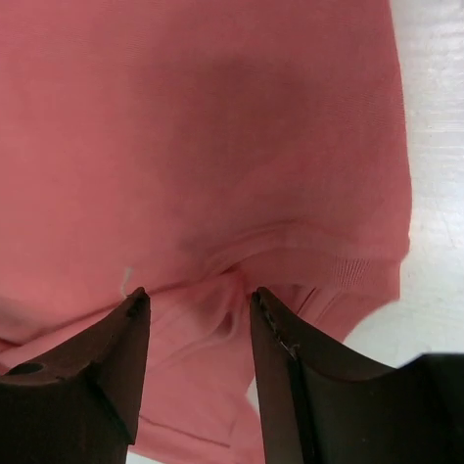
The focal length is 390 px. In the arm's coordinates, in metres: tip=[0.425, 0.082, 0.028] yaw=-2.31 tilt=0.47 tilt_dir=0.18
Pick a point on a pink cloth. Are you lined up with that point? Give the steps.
Pink cloth: pixel (207, 147)
Going straight down, the gripper lands at: (231, 241)
Gap right in the image ≈ -0.012 m
Gap up in the image ≈ 0.043 m
Image right, in the arm's axes = (cos(yaw), sin(yaw)) = (cos(-2.31), sin(-2.31)) = (-0.674, -0.739)
Image up, in the arm's axes = (-sin(yaw), cos(yaw)) = (0.739, -0.674)
Move = gap right × image right + gap up × image up = -0.012 × (-0.674, -0.739) + 0.043 × (0.739, -0.674) = (0.040, -0.020) m
New position = tip + move = (0.425, 0.082) + (0.040, -0.020) = (0.465, 0.062) m
Distance to move = √(0.040² + (-0.020)²) = 0.045 m
Lined up (within 0.02 m)? 0.045 ≥ 0.02, so no
